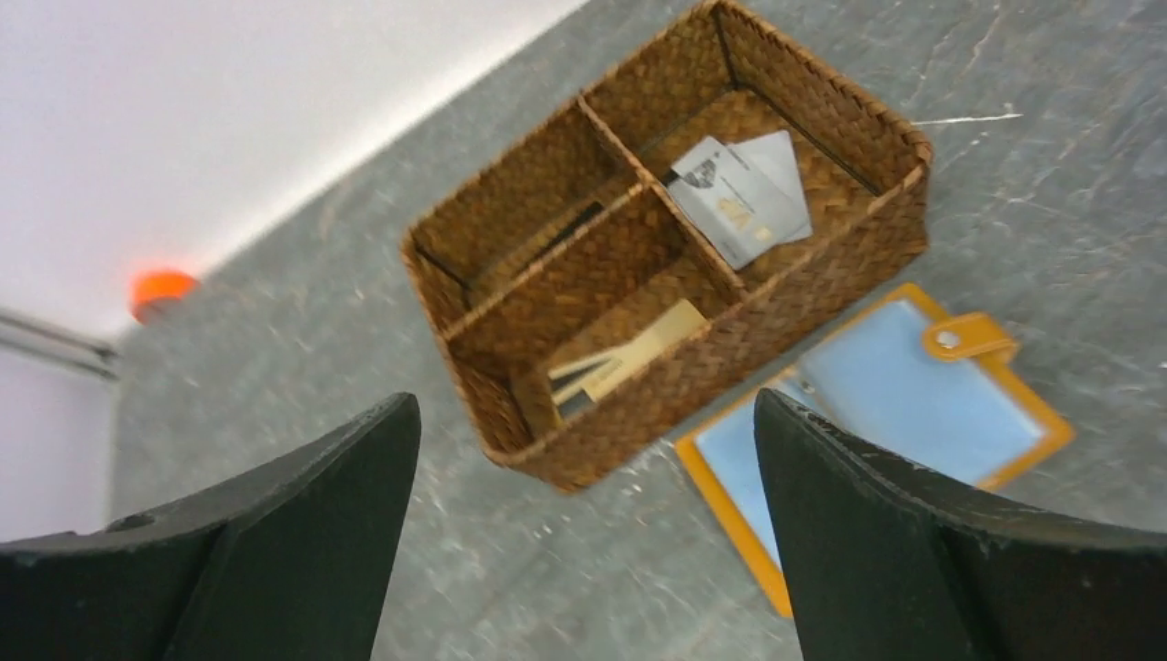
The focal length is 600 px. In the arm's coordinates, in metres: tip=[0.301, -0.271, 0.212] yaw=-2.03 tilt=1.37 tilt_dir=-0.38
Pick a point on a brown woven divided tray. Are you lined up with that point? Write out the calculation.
Brown woven divided tray: pixel (529, 306)
Where the gripper would land if lowered straight down: (730, 523)
Error right in the image ≈ -0.095 m
Error up in the image ≈ 0.122 m
Image right, in the arm's axes = (cos(yaw), sin(yaw)) = (cos(-2.03), sin(-2.03)) = (-0.443, -0.896)
Image up, in the arm's axes = (-sin(yaw), cos(yaw)) = (0.896, -0.443)
Move = error right × image right + error up × image up = -0.095 × (-0.443, -0.896) + 0.122 × (0.896, -0.443) = (0.151, 0.031) m
Target = tip + move = (0.301, -0.271) + (0.151, 0.031) = (0.452, -0.240) m
Length of the move = √(0.151² + 0.031²) = 0.154 m
Lined up (within 0.02 m)? 0.154 ≥ 0.02, so no
